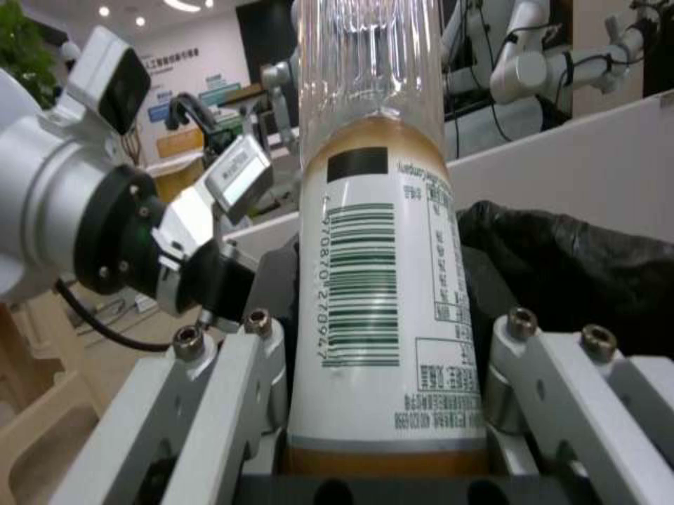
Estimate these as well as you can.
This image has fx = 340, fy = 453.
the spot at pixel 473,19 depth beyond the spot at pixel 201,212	97.7 cm
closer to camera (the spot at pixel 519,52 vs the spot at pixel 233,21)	the spot at pixel 519,52
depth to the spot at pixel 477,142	115.6 cm
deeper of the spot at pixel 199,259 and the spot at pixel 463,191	the spot at pixel 463,191
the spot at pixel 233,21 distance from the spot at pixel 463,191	540.3 cm
